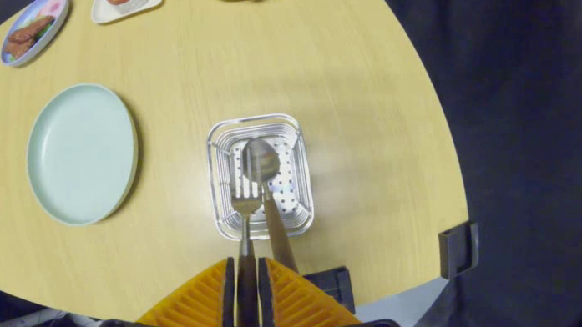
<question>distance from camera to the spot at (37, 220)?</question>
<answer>267 millimeters</answer>
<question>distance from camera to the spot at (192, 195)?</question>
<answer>294 millimeters</answer>
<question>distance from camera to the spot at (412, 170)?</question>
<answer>309 millimeters</answer>
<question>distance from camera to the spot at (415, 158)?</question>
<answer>312 millimeters</answer>
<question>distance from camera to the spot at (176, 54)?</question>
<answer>310 millimeters</answer>
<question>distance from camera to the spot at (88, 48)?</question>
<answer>302 millimeters</answer>
